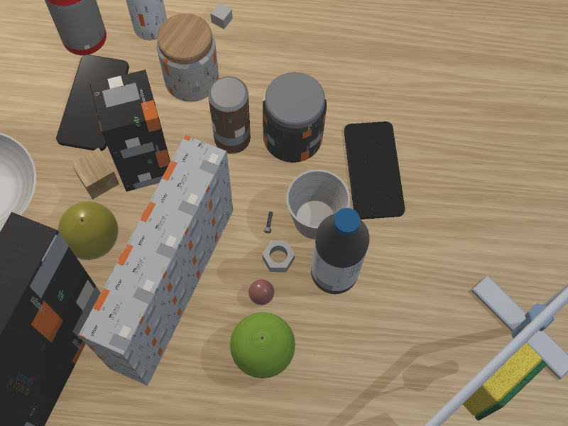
How far is the phone located at [82, 106] from where the picture was taken? Approx. 47.2 inches.
What's the camera depth reading for the box located at [162, 262]? Approx. 36.2 inches.
Estimate the camera's range to the cube located at [221, 15]. Approx. 48.9 inches.
Let me know the depth of the nut located at [278, 247]. Approx. 44.0 inches.
what's the real distance the spot at pixel [279, 180] to the nut located at [278, 247] Approx. 4.2 inches.
